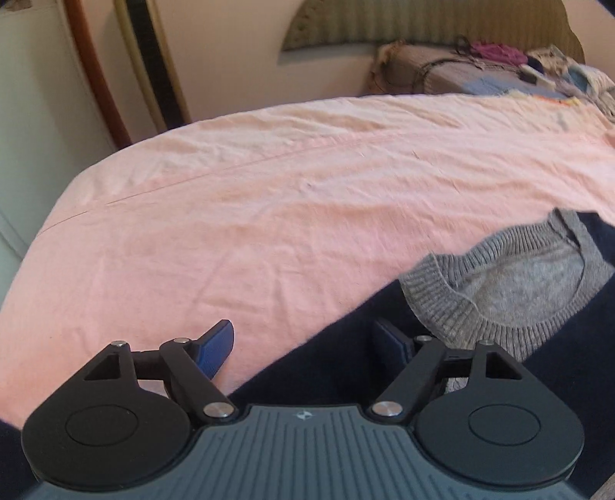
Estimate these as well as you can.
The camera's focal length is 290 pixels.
Q1. Depth reading at the spot at pixel (449, 152), in cm?
A1. 25.3

Q2. For this image, determine the depth of the spot at pixel (277, 390). (in cm)
A2. 13.2

Q3. What depth would a depth sensor at the camera report for the spot at pixel (542, 338), in cm?
A3. 12.0

Q4. Using depth, how far is the spot at pixel (272, 293) from the spot at pixel (542, 338), in cm?
A4. 17.0

Q5. For my depth test, please say which of the spot at pixel (144, 115) and the spot at pixel (170, 464) is the farther object.
A5. spot at pixel (144, 115)

Q6. How far is the spot at pixel (82, 165) from me, looking through this camera, in cm?
A6. 75.5

Q7. Please verify whether the lens is less than 40 centimeters from the spot at pixel (272, 293). Return a boolean.
A7. True

